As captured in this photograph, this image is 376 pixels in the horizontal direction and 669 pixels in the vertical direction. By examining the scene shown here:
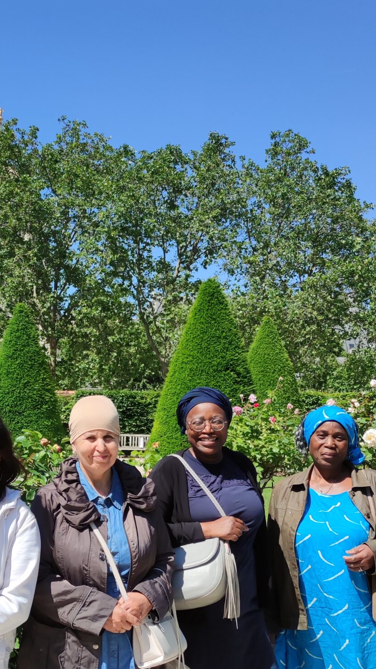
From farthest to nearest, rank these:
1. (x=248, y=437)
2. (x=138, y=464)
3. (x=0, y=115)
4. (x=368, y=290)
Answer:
(x=0, y=115)
(x=368, y=290)
(x=248, y=437)
(x=138, y=464)

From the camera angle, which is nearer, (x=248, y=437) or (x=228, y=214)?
(x=248, y=437)

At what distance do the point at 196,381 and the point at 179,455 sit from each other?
9232mm

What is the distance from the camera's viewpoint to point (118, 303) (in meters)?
23.6

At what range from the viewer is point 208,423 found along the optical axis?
279 centimetres

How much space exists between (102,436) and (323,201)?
25.6 m

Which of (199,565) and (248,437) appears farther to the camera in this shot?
(248,437)

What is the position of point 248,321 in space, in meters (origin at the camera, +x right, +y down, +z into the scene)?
(1.99, -0.39, 23.91)

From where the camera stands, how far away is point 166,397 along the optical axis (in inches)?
501

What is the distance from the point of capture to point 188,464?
110 inches

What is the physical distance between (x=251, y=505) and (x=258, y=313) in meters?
21.2

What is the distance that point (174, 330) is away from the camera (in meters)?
24.0

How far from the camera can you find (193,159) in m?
26.2

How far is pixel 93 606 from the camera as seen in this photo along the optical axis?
2.18 metres

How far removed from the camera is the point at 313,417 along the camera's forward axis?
298cm

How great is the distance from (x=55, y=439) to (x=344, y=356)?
42.6ft

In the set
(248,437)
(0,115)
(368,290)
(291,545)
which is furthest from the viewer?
(0,115)

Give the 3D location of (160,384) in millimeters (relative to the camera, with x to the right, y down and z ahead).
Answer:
(-1124, 2012, 28583)

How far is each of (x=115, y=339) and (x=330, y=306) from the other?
708 centimetres

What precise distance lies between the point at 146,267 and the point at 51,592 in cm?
2247

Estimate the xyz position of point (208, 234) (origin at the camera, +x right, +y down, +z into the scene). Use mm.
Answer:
(706, -3441, 25335)

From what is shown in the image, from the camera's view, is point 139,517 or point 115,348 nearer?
point 139,517

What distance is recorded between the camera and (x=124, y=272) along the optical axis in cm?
2413
